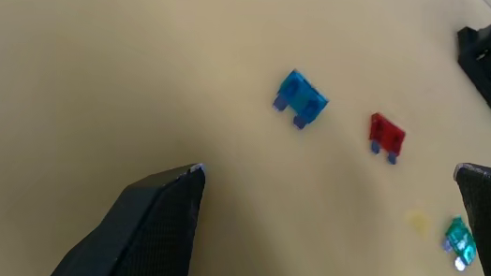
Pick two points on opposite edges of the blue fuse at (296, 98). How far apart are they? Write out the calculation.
Real size ≈ 1.7 cm
Edge pixels: (281, 85), (317, 116)
Size in pixels = √((317 - 281)² + (116 - 85)²) = 48 px
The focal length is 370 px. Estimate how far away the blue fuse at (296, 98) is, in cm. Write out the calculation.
Distance from the camera = focal length · real size / size in pixels = 370 · 1.7 / 48 = 13.1 cm
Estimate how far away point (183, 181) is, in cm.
8.3
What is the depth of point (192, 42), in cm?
12.7
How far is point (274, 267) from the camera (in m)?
0.108
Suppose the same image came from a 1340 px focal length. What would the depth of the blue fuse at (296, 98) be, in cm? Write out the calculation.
Distance from the camera = focal length · real size / size in pixels = 1340 · 1.7 / 48 = 47.5 cm
